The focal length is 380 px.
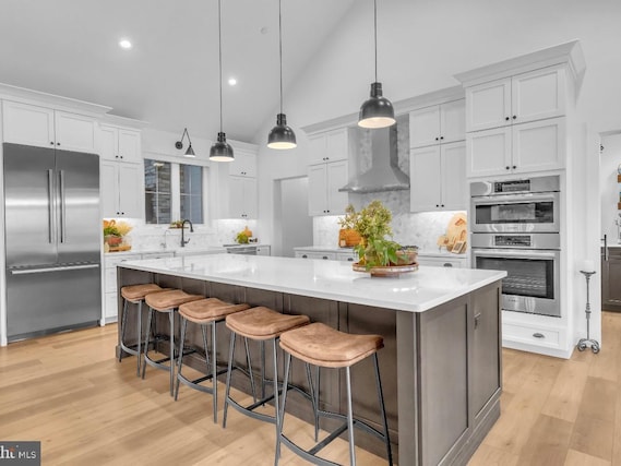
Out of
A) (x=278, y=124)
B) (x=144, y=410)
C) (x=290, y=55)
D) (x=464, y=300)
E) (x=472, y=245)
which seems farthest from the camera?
(x=290, y=55)

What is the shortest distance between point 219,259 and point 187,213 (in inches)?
120

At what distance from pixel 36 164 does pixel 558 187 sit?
17.8 ft

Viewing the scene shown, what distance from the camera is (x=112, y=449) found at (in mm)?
2191

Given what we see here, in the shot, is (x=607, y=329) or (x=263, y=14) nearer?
(x=607, y=329)

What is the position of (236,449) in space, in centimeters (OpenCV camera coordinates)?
(-42, 122, 217)

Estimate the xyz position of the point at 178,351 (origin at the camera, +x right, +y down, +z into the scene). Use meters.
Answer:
(-1.20, 1.08, 3.51)

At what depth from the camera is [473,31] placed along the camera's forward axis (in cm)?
453

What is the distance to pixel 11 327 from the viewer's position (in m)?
4.23

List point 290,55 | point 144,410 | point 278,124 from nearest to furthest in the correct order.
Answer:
point 144,410
point 278,124
point 290,55

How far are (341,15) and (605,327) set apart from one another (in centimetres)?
550

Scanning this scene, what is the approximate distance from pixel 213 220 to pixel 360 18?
4023mm

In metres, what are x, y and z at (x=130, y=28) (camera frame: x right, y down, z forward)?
(-2.12, -2.40, 4.55)

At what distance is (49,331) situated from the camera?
454 cm

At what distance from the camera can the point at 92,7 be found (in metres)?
4.16

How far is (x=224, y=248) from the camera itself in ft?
21.0

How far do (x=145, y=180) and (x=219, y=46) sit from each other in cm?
239

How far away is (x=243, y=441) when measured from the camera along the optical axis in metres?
2.25

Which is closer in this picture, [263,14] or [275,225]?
[263,14]

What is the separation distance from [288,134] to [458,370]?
216 cm

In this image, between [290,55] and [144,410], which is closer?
[144,410]

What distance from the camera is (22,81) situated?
15.1 ft

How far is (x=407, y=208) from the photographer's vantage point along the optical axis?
5256 millimetres
